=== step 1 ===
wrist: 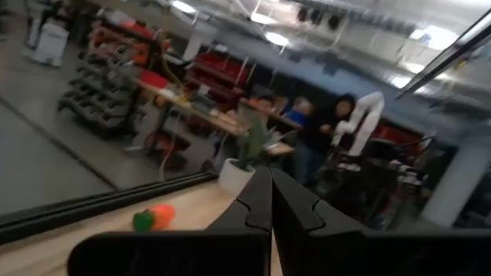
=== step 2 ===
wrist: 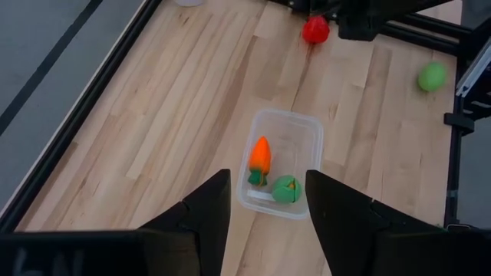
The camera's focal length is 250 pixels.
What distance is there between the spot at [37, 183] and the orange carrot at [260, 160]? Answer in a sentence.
I'd say 0.41 metres.

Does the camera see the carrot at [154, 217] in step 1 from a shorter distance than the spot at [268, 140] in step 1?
yes

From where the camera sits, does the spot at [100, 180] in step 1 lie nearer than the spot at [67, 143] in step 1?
yes

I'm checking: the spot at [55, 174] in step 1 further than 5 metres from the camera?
no

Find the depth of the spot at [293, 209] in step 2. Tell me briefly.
Somewhere near 0.39 metres.

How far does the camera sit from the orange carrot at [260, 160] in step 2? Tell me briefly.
Estimated at 0.44 metres.

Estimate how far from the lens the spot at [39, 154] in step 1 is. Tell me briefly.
Close to 2.10 metres.

